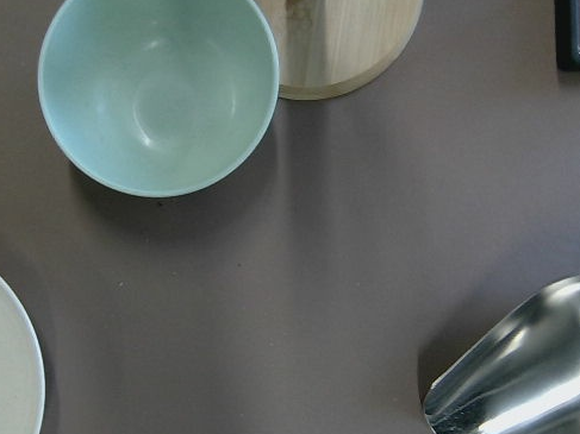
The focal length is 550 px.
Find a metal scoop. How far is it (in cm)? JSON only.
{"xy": [542, 391], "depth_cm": 33.0}
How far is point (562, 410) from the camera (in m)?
0.33
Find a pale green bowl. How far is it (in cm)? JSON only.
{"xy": [157, 65], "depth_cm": 35.0}
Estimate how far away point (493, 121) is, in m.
0.35
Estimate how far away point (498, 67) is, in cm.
35.6
